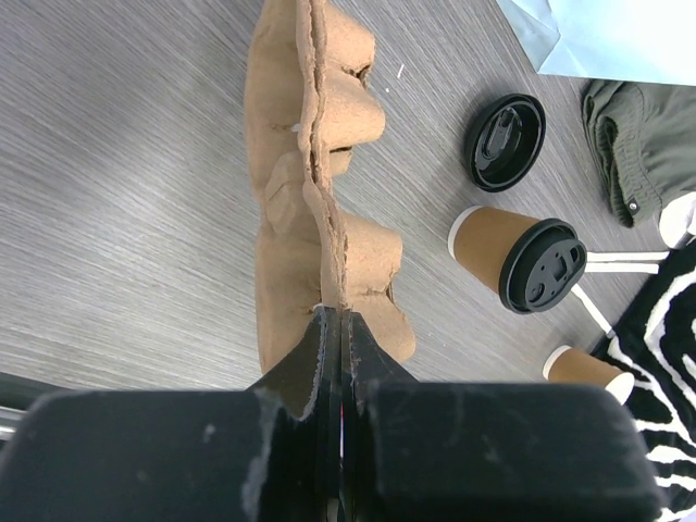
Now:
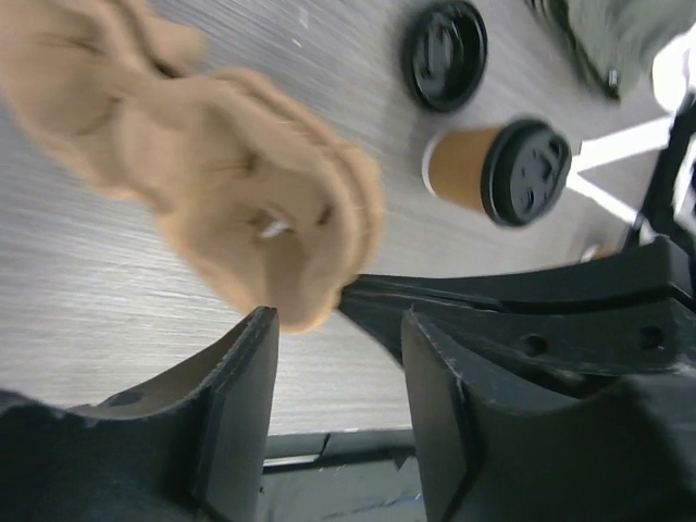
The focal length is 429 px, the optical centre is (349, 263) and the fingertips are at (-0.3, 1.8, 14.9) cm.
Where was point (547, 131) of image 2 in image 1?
[573, 238]
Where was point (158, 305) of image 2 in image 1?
[184, 280]
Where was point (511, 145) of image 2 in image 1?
[540, 240]
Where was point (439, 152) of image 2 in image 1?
[470, 222]
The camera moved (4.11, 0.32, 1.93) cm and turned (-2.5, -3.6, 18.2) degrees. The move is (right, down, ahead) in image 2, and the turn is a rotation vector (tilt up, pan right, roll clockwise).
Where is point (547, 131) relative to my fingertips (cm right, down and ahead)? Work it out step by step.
In image 1: (573, 238)
Lens distortion: small
Corrected for the turn = (573, 238) rotated by (2.5, 3.6, -18.2) degrees = (587, 142)
Parallax in x = 587 - 547 = 40 px
Pixels from centre = 587 - 349 = 238 px
Depth = (focal length * move right - pixels from centre * move ahead) / parallax = (429 * 4.11 - 238 * 1.93) / 40 = (1763.19 - 459.34) / 40 = 1303.85 / 40 = 32.6 cm
Right of the camera ≈ 15.2 cm
Down from the camera ≈ -10.1 cm
Offset = (right, down, depth) - fingertips = (15.2, -10.1, 32.6) - (-0.3, 1.8, 14.9) = (15.5, -11.9, 17.7) cm
If I closed now, would that point be between the fingertips? no
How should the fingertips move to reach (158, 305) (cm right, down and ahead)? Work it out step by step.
In image 1: (184, 280)
Lens distortion: small
Corrected for the turn = (184, 280) rotated by (2.5, 3.6, -18.2) degrees = (225, 307)
Parallax in x = 225 - 158 = 67 px
Pixels from centre = 225 - 349 = -124 px
Depth = (focal length * move right - pixels from centre * move ahead) / parallax = (429 * 4.11 - (-124) * 1.93) / 67 = (1763.19 - (-239.32)) / 67 = 2002.51 / 67 = 29.9 cm
Right of the camera = (x - centre x) * depth / focal length = (158 - 349) * 29.9 / 429 = -13.3 cm
Down from the camera = (y - centre y) * depth / focal length = (305 - 263) * 29.9 / 429 = 2.9 cm
Offset = (right, down, depth) - fingertips = (-13.3, 2.9, 29.9) - (-0.3, 1.8, 14.9) = (-13.0, 1.1, 15.0) cm
If I closed now, would that point be between the fingertips? no
